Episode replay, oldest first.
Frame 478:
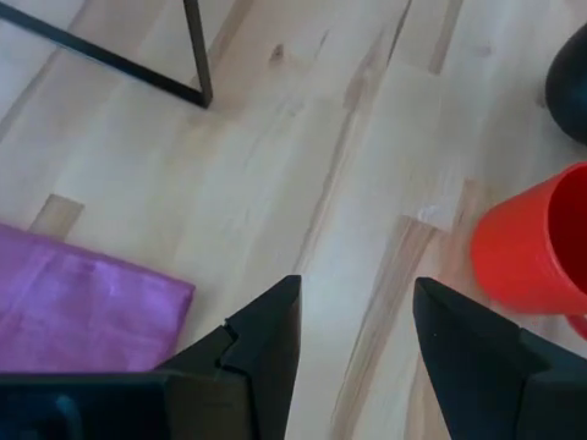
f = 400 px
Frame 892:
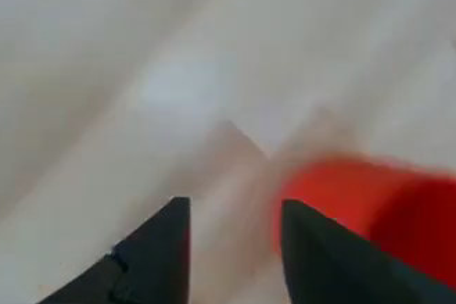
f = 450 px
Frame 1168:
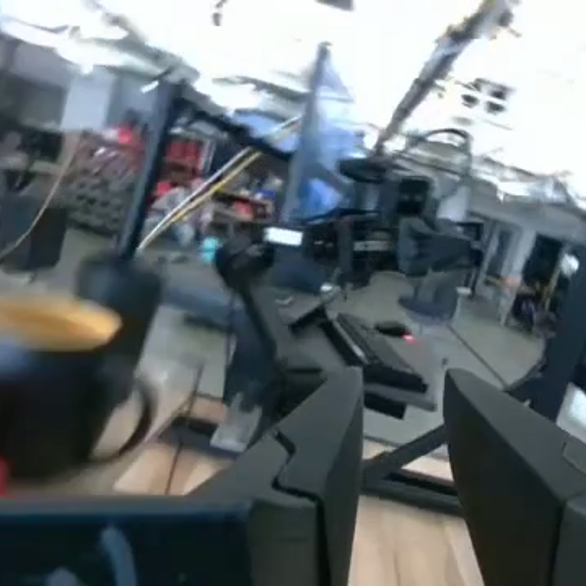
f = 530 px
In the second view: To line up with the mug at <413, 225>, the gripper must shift right.
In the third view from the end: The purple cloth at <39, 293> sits 23.1 centimetres from the camera.
